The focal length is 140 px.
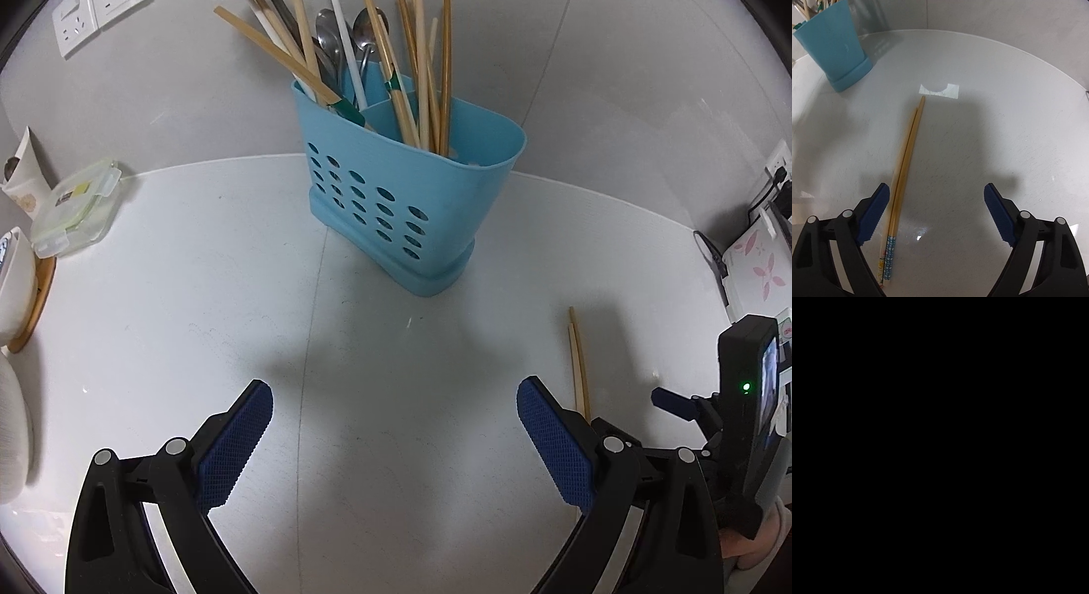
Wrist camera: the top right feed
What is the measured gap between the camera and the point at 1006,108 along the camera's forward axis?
16.9cm

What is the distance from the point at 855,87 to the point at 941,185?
186mm

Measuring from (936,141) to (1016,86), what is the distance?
15.6cm

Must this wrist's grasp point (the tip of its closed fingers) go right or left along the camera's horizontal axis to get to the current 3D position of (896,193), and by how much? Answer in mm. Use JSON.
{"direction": "left", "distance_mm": 43}

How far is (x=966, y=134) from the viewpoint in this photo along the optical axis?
0.512 ft

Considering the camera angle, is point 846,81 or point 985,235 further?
point 846,81

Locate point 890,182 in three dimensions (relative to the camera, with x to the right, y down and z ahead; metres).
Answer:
(-0.052, 0.035, 0.138)

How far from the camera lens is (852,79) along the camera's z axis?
164 mm

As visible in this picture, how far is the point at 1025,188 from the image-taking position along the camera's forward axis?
141mm

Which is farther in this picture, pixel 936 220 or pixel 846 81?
pixel 846 81

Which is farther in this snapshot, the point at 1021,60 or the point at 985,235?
the point at 1021,60

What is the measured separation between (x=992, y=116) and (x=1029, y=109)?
70 millimetres

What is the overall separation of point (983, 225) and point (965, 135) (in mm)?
102

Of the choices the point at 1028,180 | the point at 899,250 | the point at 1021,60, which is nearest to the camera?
the point at 899,250

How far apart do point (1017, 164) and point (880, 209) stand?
0.150 m

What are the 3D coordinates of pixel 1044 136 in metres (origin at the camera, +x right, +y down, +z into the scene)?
(0.149, -0.018, 0.162)

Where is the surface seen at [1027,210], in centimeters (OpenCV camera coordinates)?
(10.5, 7.4, 13.4)

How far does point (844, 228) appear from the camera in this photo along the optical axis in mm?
55

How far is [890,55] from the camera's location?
19.2 centimetres

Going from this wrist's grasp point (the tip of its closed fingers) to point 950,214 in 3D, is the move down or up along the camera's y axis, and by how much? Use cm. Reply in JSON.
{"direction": "down", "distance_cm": 3.0}

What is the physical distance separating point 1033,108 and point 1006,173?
11.3cm

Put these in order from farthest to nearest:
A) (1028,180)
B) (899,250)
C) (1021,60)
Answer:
(1021,60), (1028,180), (899,250)

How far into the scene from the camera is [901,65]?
7.22 inches

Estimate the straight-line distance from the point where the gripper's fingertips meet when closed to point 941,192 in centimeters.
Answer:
1.2

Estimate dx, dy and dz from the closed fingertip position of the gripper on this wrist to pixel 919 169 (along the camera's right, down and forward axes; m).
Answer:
(-0.021, -0.015, 0.014)

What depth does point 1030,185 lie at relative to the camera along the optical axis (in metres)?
0.142

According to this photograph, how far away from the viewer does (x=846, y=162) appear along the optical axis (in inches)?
5.55
